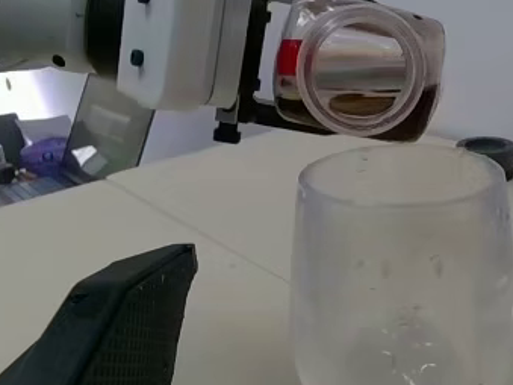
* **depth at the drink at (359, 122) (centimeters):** 19
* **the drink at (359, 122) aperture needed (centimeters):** 5
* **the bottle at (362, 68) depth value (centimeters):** 19
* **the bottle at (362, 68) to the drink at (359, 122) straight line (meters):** 0.02
